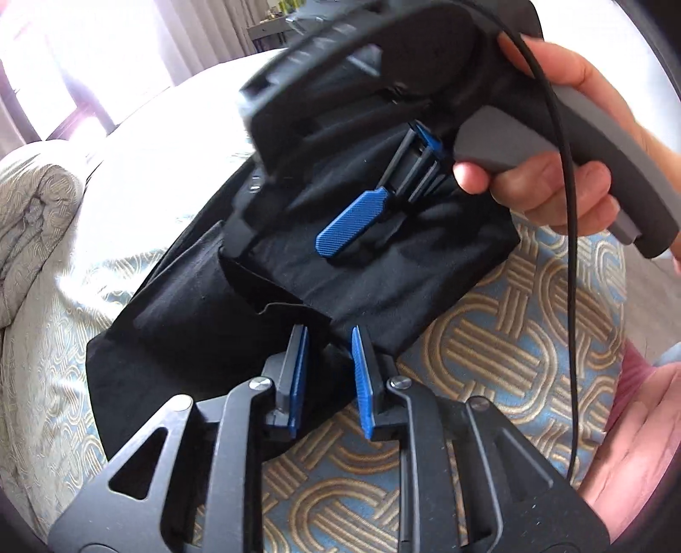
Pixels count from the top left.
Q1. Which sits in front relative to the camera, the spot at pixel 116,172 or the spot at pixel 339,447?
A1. the spot at pixel 339,447

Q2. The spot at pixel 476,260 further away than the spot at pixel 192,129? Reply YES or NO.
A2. NO.

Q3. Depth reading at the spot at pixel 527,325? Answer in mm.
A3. 115 millimetres or so.

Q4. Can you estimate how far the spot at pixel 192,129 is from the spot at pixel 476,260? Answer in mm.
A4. Straight line: 530 millimetres.

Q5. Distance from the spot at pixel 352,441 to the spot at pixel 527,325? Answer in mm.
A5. My estimate is 116 millimetres.

